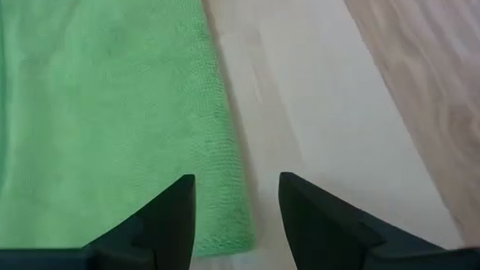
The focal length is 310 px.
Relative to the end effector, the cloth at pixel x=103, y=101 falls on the left.
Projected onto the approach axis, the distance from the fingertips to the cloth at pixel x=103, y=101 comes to 0.10 metres.
